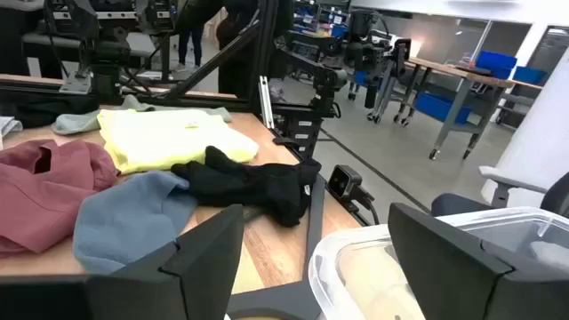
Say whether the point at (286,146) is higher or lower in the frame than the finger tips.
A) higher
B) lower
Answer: A
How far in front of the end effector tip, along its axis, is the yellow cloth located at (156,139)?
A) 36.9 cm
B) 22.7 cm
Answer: A
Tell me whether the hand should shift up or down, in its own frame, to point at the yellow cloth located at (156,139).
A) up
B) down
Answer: B
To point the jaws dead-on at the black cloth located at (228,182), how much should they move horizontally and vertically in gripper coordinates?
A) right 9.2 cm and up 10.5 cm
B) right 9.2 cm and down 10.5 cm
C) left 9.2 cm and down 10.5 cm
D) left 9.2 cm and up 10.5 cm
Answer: C
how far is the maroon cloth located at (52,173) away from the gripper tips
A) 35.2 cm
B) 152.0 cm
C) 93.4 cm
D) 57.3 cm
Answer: A
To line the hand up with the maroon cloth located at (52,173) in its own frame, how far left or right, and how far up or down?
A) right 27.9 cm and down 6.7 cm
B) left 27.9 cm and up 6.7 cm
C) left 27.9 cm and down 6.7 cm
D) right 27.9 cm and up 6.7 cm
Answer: C
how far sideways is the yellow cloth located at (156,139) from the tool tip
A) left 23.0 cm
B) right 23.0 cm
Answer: A
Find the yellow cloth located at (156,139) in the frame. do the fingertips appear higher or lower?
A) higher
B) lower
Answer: B
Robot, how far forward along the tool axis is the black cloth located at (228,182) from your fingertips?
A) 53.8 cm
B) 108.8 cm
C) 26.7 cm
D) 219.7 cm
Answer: C
